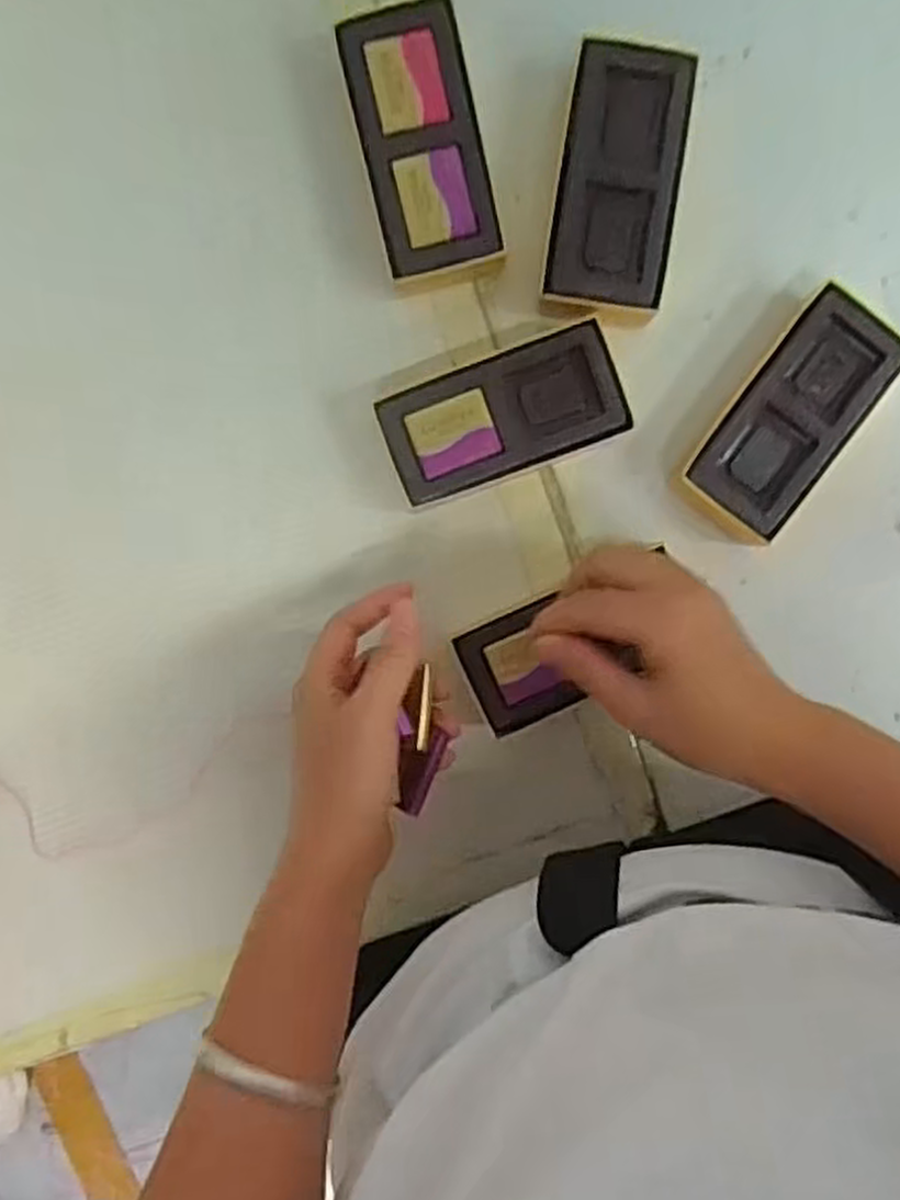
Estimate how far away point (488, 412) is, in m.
0.410
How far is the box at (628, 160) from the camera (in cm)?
41.3
